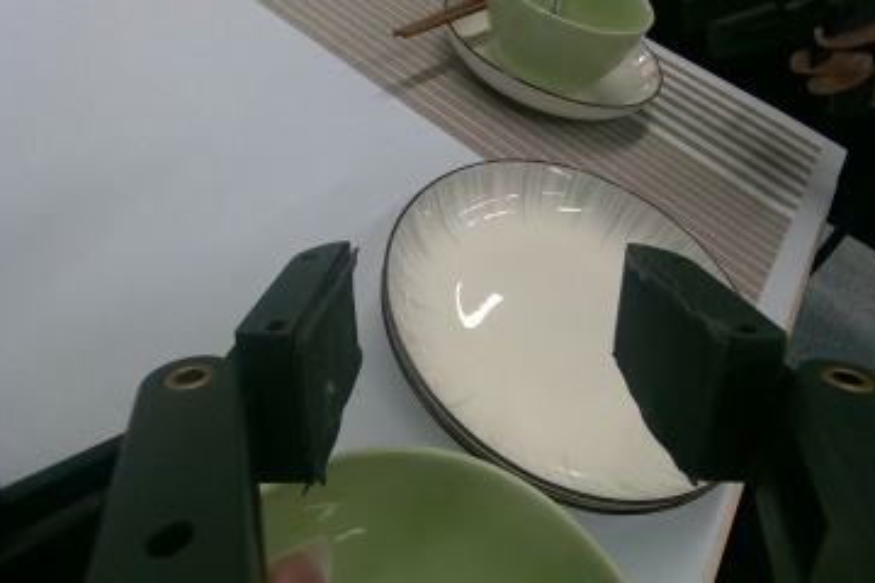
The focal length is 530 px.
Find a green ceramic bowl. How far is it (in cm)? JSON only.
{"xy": [560, 52], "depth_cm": 35.3}
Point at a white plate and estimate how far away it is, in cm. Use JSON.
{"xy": [514, 234], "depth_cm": 28.7}
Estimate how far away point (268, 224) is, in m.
0.27
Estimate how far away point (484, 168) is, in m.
0.28
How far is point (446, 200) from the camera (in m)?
0.26
